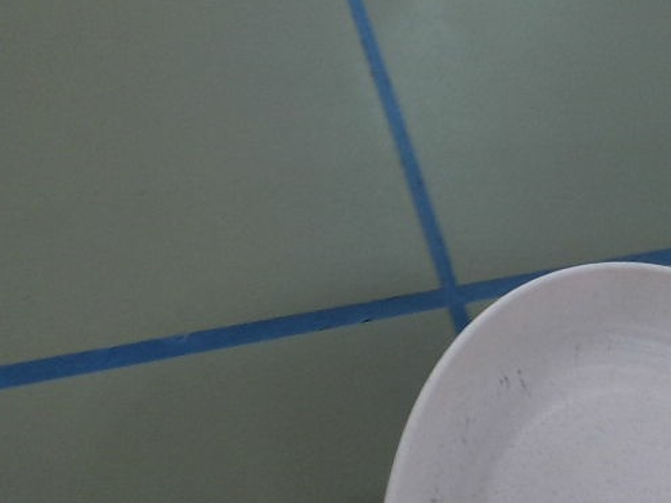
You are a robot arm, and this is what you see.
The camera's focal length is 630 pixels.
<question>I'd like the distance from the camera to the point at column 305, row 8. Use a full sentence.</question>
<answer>The point at column 305, row 8 is at a depth of 15.3 inches.</answer>
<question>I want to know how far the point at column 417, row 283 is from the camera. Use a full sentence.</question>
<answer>The point at column 417, row 283 is at a depth of 12.6 inches.</answer>
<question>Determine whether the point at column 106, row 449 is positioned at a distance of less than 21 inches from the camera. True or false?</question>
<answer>true</answer>
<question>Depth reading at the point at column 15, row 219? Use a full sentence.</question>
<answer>The point at column 15, row 219 sits 11.4 inches from the camera.</answer>
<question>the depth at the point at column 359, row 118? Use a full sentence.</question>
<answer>The point at column 359, row 118 appears at a camera distance of 14.2 inches.</answer>
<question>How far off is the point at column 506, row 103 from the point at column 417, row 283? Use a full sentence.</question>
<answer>Measured point to point, the point at column 417, row 283 and the point at column 506, row 103 are 5.6 inches apart.</answer>
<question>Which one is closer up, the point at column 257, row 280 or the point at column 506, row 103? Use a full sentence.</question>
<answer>Of the point at column 506, row 103 and the point at column 257, row 280, the one nearer the lens is the point at column 257, row 280.</answer>
